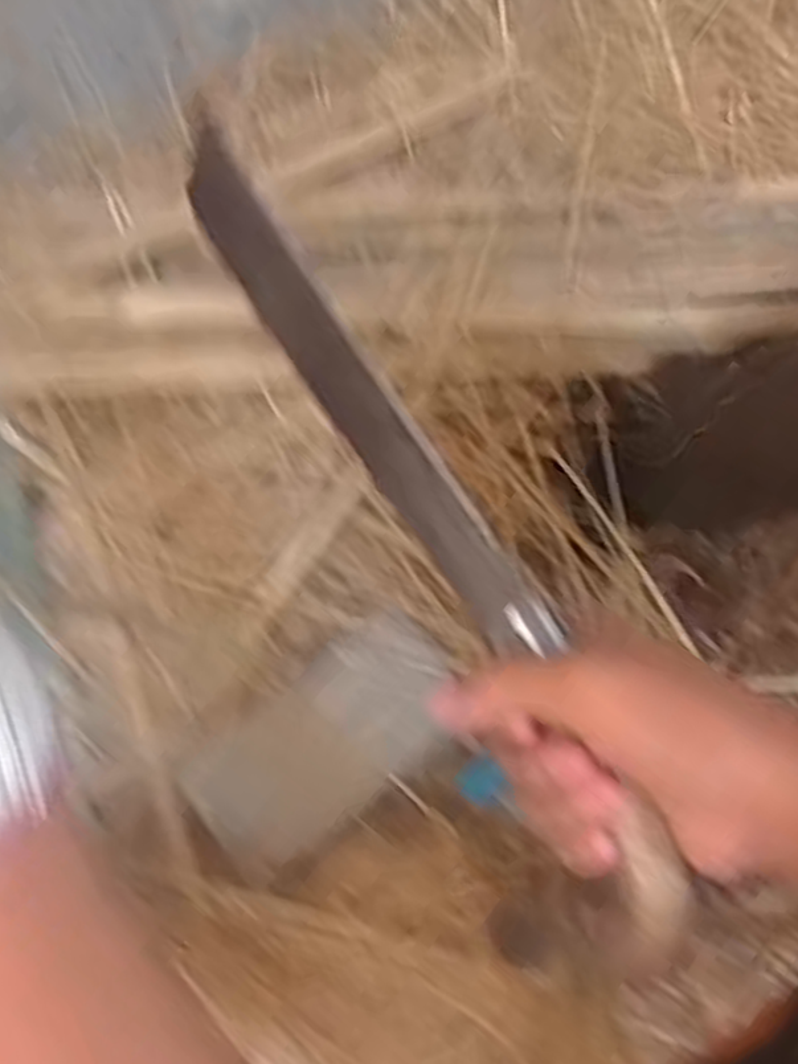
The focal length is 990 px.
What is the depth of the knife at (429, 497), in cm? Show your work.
Opposite edges: (196, 112), (652, 975)
True size across the line of sight: about 38.5 cm
Apparent size = sqrt((652 - 196)^2 + (975 - 112)^2) = 976 px
Depth = focal length * true size / apparent size = 990 * 38.5 / 976 = 39.1 cm
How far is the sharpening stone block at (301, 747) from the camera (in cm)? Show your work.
Opposite edges: (206, 830), (447, 654)
True size across the line of sight: about 23.1 cm
Apparent size = sqrt((447 - 206)^2 + (830 - 654)^2) = 298 px
Depth = focal length * true size / apparent size = 990 * 23.1 / 298 = 76.7 cm
